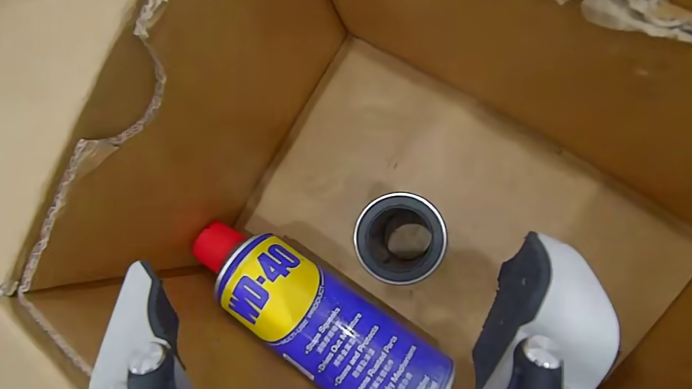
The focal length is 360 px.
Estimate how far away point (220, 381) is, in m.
0.189
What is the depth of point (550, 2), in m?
0.118
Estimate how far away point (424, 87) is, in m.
0.250
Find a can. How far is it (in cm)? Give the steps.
Pixel: (334, 340)
Endpoints: (303, 373), (363, 295)
Span in pixels = √((363 − 303)² + (373 − 295)²) = 98 px
Real span ≈ 6.1 cm
Distance from the camera = focal length × real span / span in pixels = 360 × 6.1 / 98 = 22.4 cm
